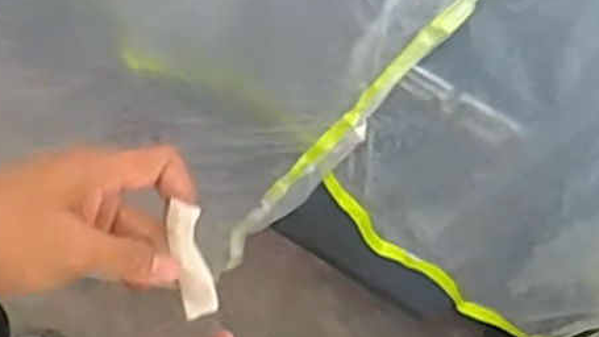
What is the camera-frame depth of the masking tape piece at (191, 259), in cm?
43.1
